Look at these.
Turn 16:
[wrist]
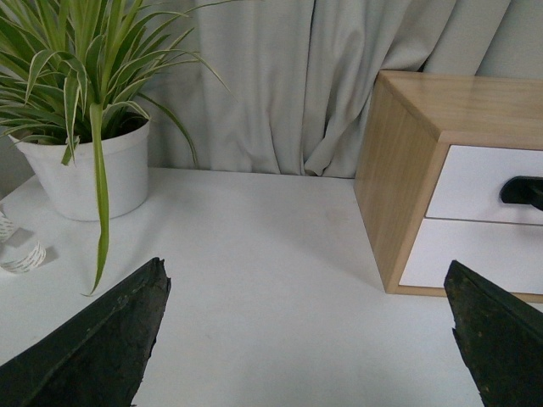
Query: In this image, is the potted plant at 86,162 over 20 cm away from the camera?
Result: yes
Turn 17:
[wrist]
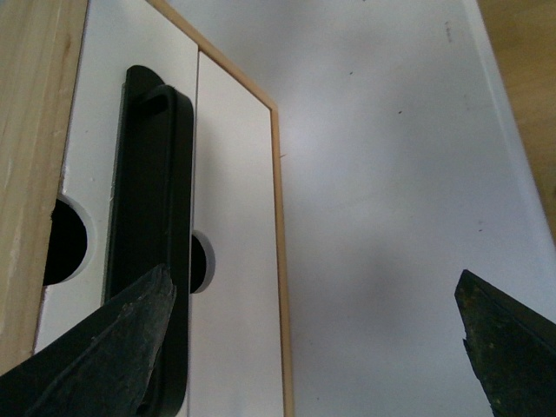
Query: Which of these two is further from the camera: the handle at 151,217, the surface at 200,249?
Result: the surface at 200,249
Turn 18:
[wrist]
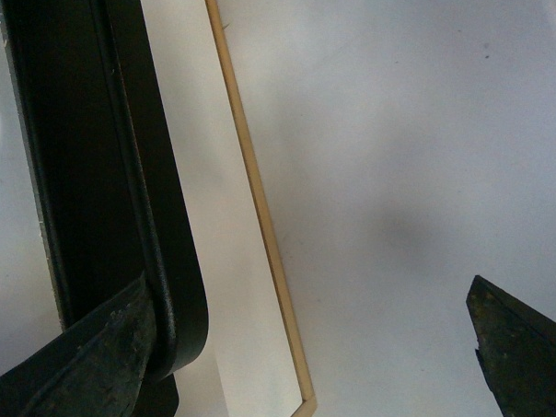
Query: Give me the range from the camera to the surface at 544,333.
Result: 7.4 cm
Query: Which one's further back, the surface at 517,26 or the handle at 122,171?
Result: the surface at 517,26
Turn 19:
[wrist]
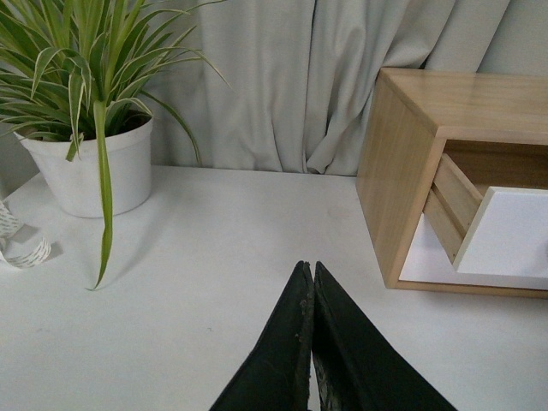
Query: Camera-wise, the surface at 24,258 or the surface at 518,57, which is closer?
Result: the surface at 24,258
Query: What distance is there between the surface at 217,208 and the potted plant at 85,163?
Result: 20.6 cm
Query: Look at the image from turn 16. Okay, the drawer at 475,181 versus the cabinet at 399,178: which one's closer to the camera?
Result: the drawer
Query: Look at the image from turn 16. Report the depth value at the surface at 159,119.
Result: 62.4 cm
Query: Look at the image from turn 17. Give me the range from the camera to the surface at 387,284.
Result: 27.9 cm
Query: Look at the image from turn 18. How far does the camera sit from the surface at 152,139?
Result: 9.6 cm
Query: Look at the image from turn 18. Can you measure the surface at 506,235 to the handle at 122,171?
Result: 19.9 cm
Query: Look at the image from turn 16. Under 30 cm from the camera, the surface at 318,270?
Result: no
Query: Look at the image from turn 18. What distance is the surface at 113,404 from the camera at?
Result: 7.7 cm
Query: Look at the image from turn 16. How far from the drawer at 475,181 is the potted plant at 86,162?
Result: 46.1 cm
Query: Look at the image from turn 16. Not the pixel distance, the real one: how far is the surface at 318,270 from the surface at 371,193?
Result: 15.4 cm
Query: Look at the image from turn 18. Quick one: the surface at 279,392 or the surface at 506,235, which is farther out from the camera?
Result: the surface at 279,392
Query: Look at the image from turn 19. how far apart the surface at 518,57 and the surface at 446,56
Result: 11.6 cm
